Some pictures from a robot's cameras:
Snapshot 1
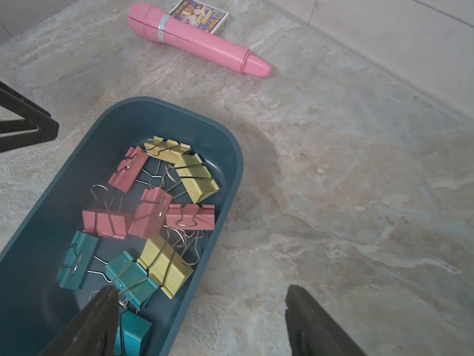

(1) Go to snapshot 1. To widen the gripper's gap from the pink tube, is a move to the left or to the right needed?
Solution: Right.
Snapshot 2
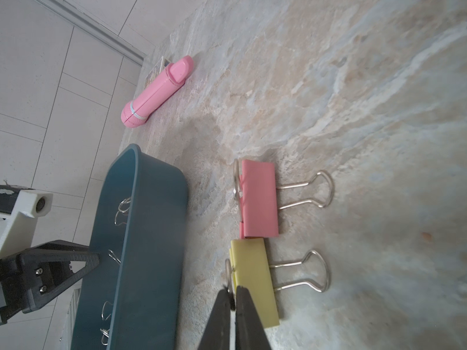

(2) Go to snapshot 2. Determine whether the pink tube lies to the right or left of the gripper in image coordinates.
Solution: Left.
